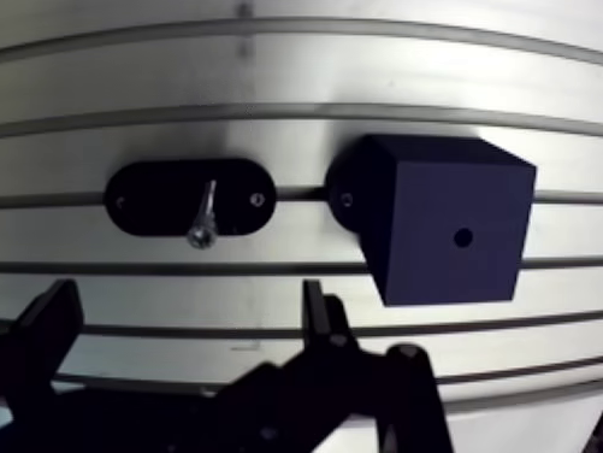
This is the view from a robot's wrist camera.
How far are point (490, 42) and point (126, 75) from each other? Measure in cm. It comes to 22.2 centimeters.
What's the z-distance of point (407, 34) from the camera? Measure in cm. The camera is 25.4 centimeters from point (407, 34).
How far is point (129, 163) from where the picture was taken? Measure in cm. Point (129, 163) sits about 26.6 centimeters away.
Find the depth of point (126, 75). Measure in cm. 24.7 centimeters.
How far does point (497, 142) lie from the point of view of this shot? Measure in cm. I'd say 27.2 centimeters.
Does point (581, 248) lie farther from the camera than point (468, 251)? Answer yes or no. Yes
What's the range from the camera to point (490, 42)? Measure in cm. About 25.6 centimeters.
